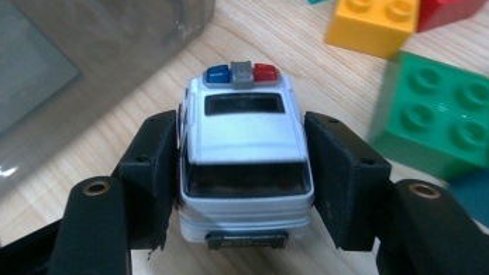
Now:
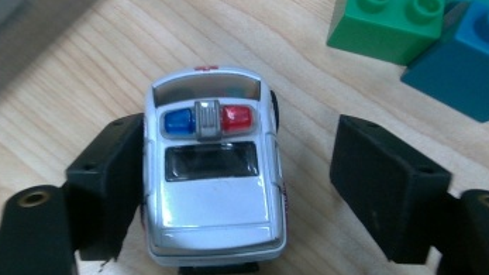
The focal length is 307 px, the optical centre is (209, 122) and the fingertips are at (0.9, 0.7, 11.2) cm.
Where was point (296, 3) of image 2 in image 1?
[335, 101]
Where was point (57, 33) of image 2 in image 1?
[104, 107]
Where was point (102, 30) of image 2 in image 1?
[145, 108]
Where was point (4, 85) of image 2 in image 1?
[49, 153]
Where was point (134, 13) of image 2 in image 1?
[177, 94]
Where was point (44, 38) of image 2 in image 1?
[91, 111]
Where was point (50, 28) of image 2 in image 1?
[98, 102]
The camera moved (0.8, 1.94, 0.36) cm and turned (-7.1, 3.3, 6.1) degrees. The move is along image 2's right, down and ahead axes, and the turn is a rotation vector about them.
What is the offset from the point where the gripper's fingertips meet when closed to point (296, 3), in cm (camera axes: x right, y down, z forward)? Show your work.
Same point in image 1: (335, 101)
Lens distortion: small
With the camera's turn undone = (335, 101) rotated by (7.1, -3.3, -6.1) degrees = (312, 51)
Disparity in y = 51 - 3 = 48 px
Pixels from centre = 51 - 122 = -71 px
Depth = (focal length * move down - pixels from centre * move ahead) / disparity = (307 * 1.94 - (-71) * 0.36) / 48 = (595.58 - (-25.56)) / 48 = 621.14 / 48 = 12.9 cm
Right of the camera = (x - centre x) * depth / focal length = (296 - 209) * 12.9 / 307 = 3.7 cm
Down from the camera = (y - centre y) * depth / focal length = (3 - 122) * 12.9 / 307 = -5.0 cm
Offset = (right, down, depth) - fingertips = (3.7, -5.0, 12.9) - (0.9, 0.7, 11.2) = (2.8, -5.7, 1.7) cm
If I closed now, would that point be between the fingertips? no
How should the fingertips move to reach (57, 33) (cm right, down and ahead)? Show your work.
Same point in image 1: (104, 107)
Lens distortion: small
With the camera's turn undone = (104, 107) rotated by (7.1, -3.3, -6.1) degrees = (79, 80)
Disparity in y = 80 - 33 = 47 px
Pixels from centre = 80 - 122 = -42 px
Depth = (focal length * move down - pixels from centre * move ahead) / disparity = (307 * 1.94 - (-42) * 0.36) / 47 = (595.58 - (-15.12)) / 47 = 610.7 / 47 = 13.0 cm
Right of the camera = (x - centre x) * depth / focal length = (57 - 209) * 13.0 / 307 = -6.4 cm
Down from the camera = (y - centre y) * depth / focal length = (33 - 122) * 13.0 / 307 = -3.8 cm
Offset = (right, down, depth) - fingertips = (-6.4, -3.8, 13.0) - (0.9, 0.7, 11.2) = (-7.3, -4.5, 1.8) cm
If I closed now, would that point be between the fingertips? no
